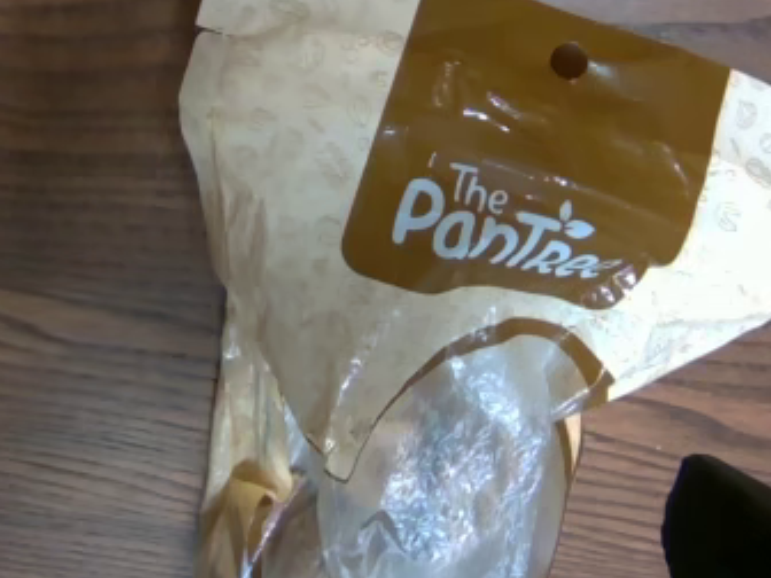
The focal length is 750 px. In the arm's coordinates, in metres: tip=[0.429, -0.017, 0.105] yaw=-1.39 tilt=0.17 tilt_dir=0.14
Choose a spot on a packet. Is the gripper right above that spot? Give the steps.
Packet: pixel (524, 200)
Going straight down, the gripper lands at: (299, 301)
Offset right in the picture ≈ 0.044 m
Offset up in the picture ≈ 0.023 m
Picture right, in the arm's axes = (cos(yaw), sin(yaw)) = (cos(-1.39), sin(-1.39)) = (0.180, -0.984)
Picture up, in the arm's axes = (-sin(yaw), cos(yaw)) = (0.984, 0.180)
Move = offset right × picture right + offset up × picture up = 0.044 × (0.180, -0.984) + 0.023 × (0.984, 0.180) = (0.031, -0.039) m
Target = tip + move = (0.429, -0.017) + (0.031, -0.039) = (0.460, -0.056) m
Distance to move = √(0.031² + (-0.039)²) = 0.050 m
Lined up (within 0.02 m)? 0.050 ≥ 0.02, so no
